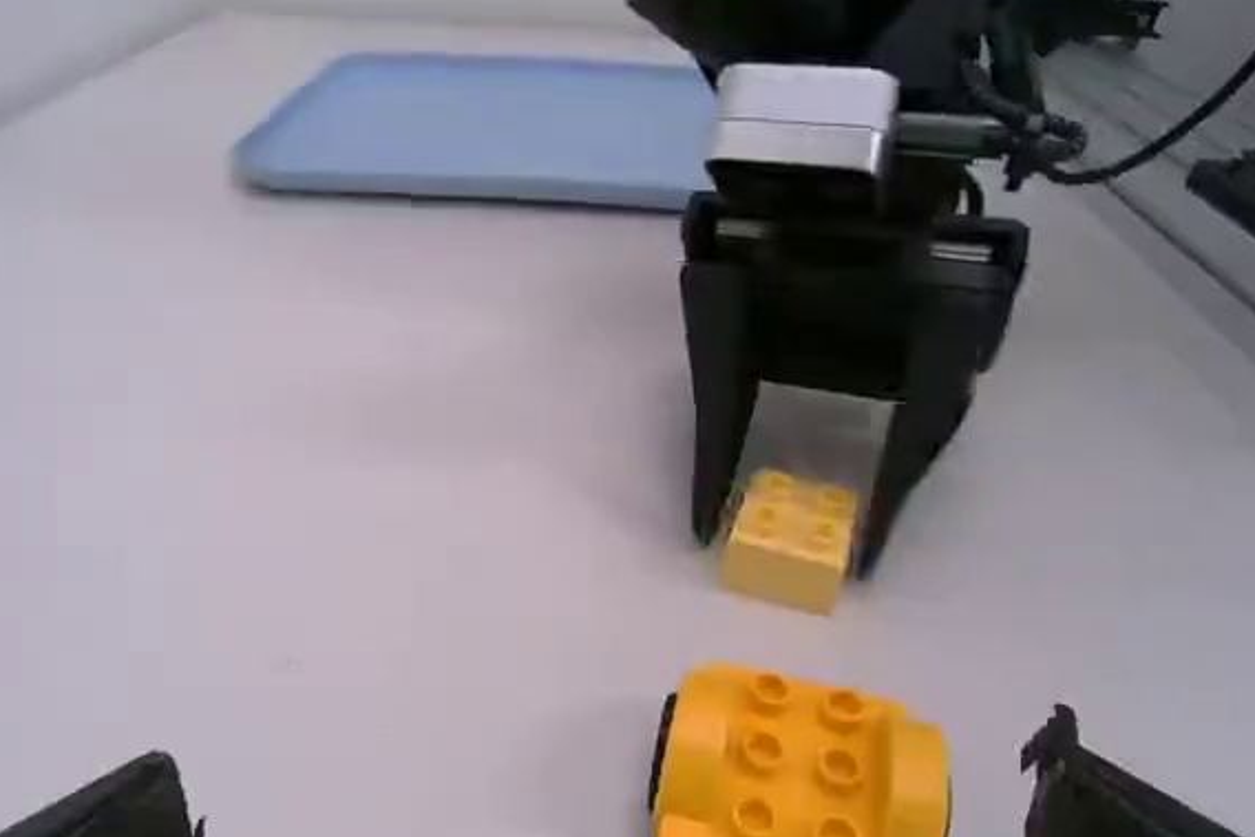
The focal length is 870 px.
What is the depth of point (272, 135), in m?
0.518
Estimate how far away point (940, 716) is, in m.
0.219
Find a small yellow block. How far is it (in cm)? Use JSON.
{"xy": [787, 544], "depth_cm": 23.5}
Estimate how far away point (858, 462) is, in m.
0.301
